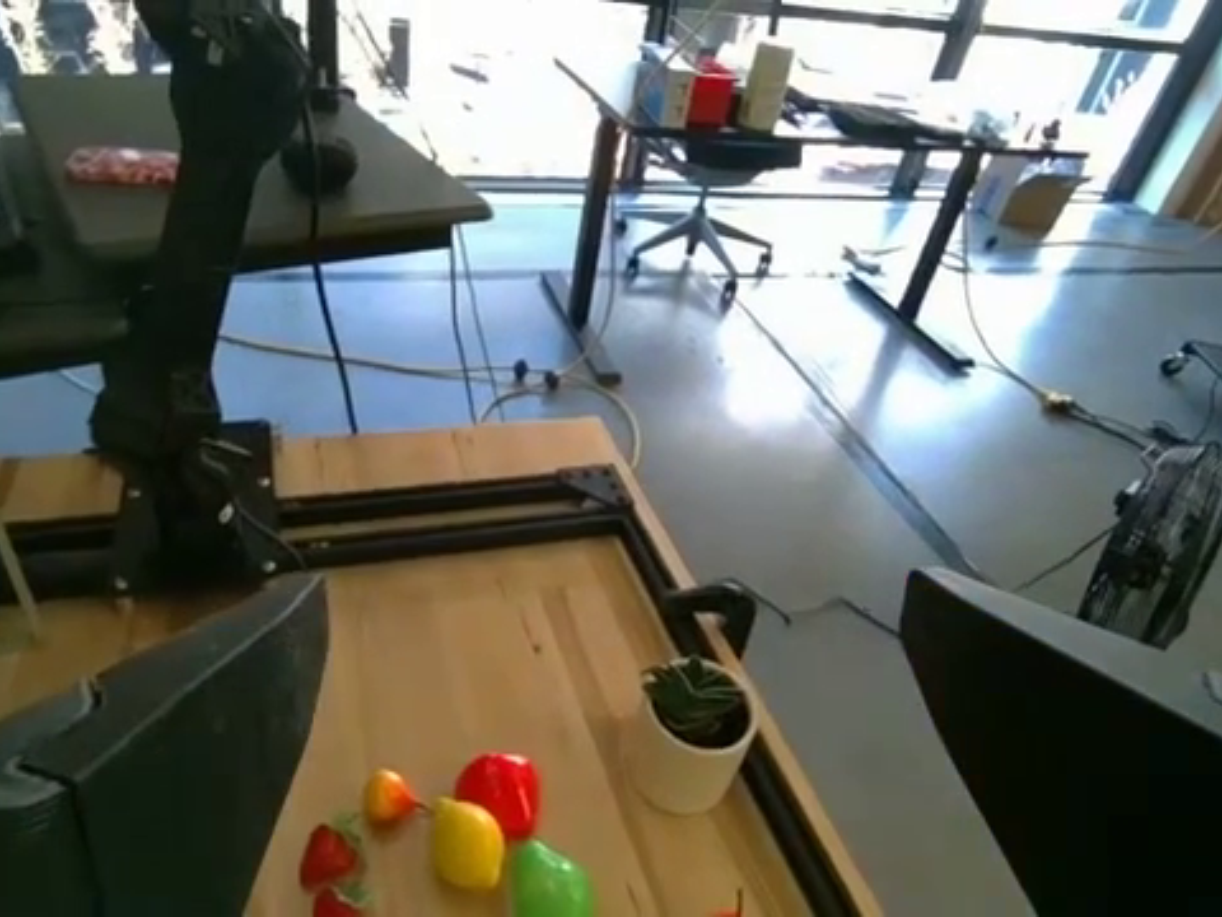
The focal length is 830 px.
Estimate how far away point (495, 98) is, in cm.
350.6
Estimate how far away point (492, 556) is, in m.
0.730
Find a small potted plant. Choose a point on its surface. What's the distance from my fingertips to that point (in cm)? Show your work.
Where the fingertips would meet: pixel (632, 600), depth ≈ 10.9 cm
Small potted plant: pixel (693, 729), depth ≈ 52.9 cm
Forward = object depth - fingertip depth = 52.9 - 10.9 = 42.0 cm
Right of the fingertips ≈ 8.0 cm
Down from the fingertips ≈ 15.4 cm
Distance = √(forward² + right² + down²) = √(42.0² + 8.0² + 15.4²) = 45.4 cm
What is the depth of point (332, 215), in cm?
93.3
